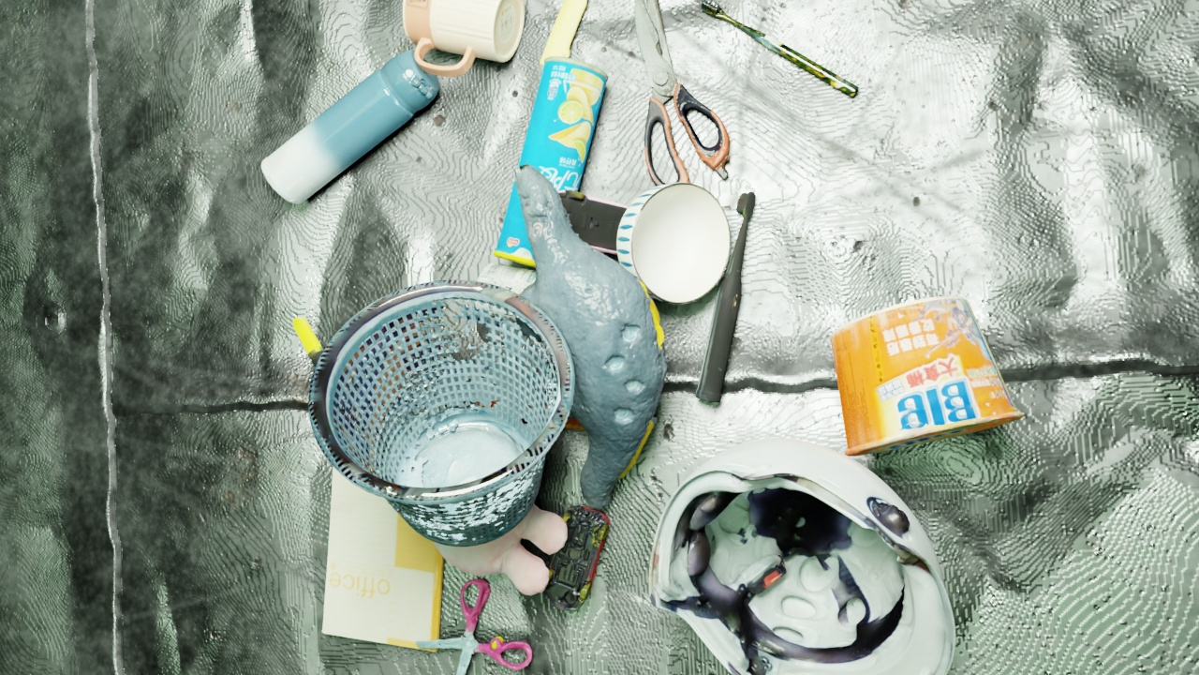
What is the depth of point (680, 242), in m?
0.816
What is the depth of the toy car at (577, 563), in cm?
89.1
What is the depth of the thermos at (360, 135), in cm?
96.8
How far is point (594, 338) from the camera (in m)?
0.774
